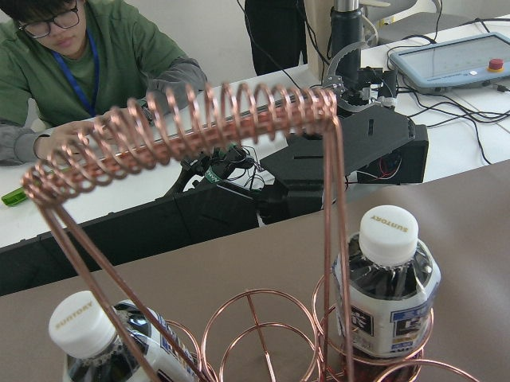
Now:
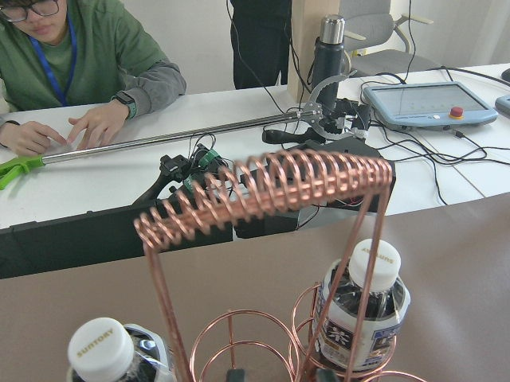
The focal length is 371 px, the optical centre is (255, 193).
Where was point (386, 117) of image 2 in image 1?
[416, 81]
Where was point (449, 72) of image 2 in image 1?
[485, 23]
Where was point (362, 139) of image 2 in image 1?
[391, 107]
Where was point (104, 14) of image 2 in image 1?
[120, 21]
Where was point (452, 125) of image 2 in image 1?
[492, 79]
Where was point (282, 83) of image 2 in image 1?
[304, 62]
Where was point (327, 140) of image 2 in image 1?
[352, 113]
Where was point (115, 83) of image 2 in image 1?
[139, 90]
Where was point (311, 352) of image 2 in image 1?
[334, 337]
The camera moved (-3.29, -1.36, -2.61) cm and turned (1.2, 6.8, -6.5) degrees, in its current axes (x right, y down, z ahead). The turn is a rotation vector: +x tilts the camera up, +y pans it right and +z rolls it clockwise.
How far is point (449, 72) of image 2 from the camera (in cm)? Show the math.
In image 1: (485, 23)
Lens distortion: small
Without the rotation = (485, 23) rotated by (-1.2, -6.8, 6.5) degrees = (442, 66)
Shift in x = 442 - 449 = -7 px, too small to triangulate
Depth ≈ 121.6 cm
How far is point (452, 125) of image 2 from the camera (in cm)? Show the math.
In image 1: (492, 79)
Lens distortion: small
Without the rotation = (492, 79) rotated by (-1.2, -6.8, 6.5) degrees = (443, 118)
Shift in x = 443 - 452 = -9 px, too small to triangulate
Depth ≈ 92.6 cm
